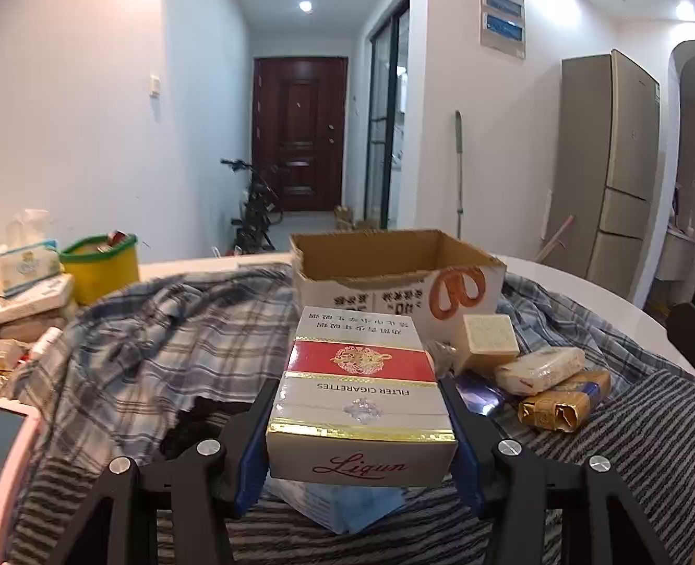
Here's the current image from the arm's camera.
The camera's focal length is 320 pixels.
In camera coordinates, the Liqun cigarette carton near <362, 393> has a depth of 9.9 centimetres.
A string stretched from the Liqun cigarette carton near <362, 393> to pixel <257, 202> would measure 250.2 centimetres.
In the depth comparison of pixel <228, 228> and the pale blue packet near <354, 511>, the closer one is the pale blue packet near <354, 511>.
